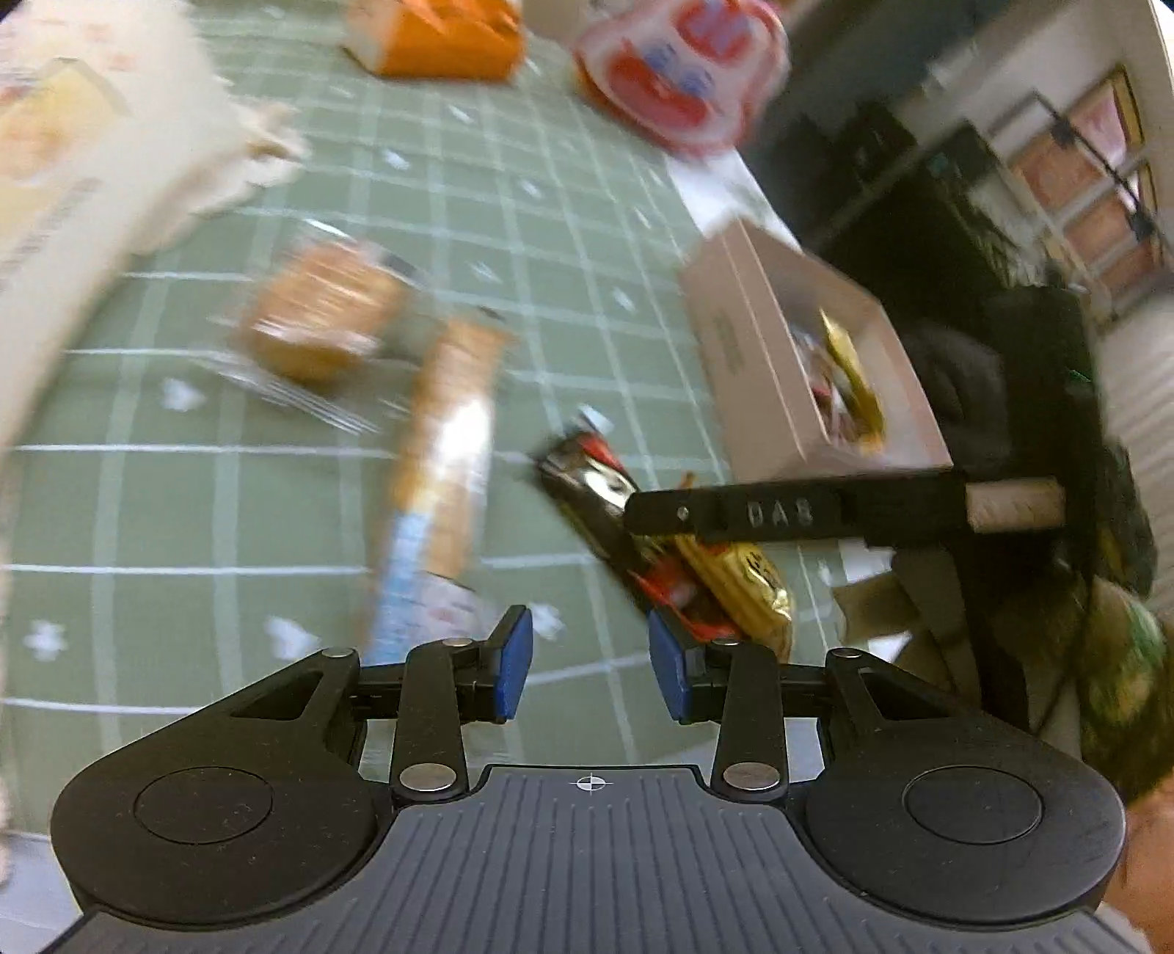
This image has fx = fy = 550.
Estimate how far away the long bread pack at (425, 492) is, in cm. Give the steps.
Actual size ≈ 3.6 cm
Opposite edges: (389, 489), (485, 499)
Size in the image = sqrt((485 - 389)^2 + (499 - 489)^2) = 97 px
Depth = focal length * actual size / size in the image = 550 * 3.6 / 97 = 20.4 cm
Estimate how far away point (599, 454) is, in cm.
26.4
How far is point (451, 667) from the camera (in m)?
0.089
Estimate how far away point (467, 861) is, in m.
0.046
